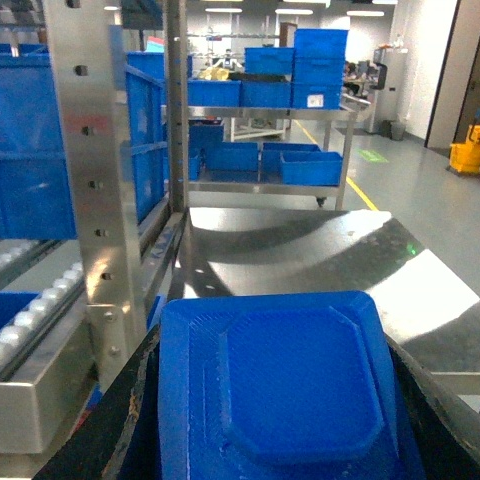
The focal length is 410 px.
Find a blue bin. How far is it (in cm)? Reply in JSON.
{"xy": [277, 384], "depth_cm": 6.9}
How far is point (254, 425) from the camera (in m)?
0.064
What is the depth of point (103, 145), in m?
0.374
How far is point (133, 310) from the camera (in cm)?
45.5
